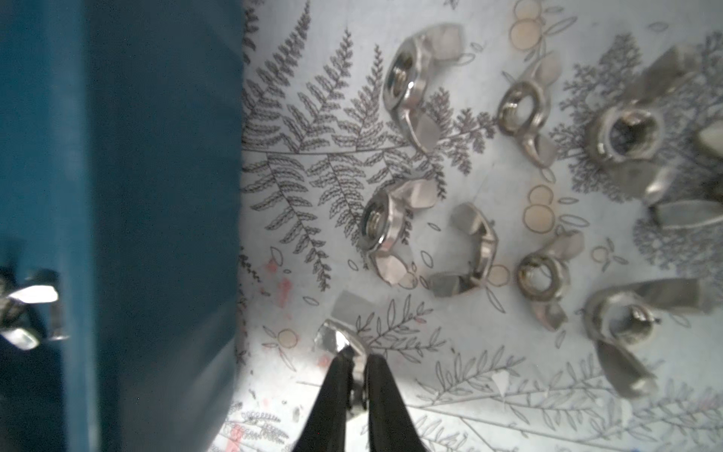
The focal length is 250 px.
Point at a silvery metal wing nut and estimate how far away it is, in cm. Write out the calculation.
Location: (420, 127)
Endpoints: (405, 137), (434, 25)
Size in pixels = √((434 - 405)² + (137 - 25)²) = 116 px
Physical size ≈ 3.9 cm
Distance = focal length · physical size / size in pixels = 250 · 3.9 / 116 = 8.4 cm
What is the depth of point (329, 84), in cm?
9.5
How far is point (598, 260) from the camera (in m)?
0.091
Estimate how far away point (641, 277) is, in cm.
9.1
